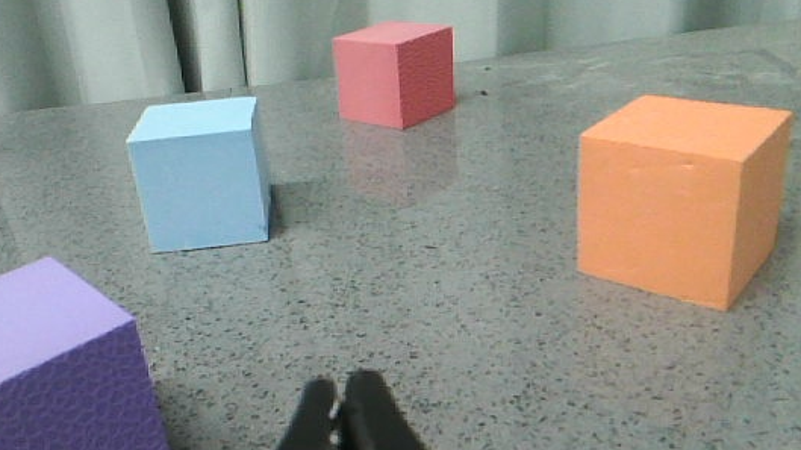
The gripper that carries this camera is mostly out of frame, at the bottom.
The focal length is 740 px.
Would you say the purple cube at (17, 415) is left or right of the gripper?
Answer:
left
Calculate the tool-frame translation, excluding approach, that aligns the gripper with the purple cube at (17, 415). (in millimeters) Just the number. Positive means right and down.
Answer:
-84, 39
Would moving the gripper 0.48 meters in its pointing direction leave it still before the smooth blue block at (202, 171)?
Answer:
Nope
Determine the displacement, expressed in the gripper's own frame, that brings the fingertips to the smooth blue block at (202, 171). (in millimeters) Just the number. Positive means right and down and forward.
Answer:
-71, 31, 252
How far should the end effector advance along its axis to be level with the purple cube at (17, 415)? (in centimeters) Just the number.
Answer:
6.2
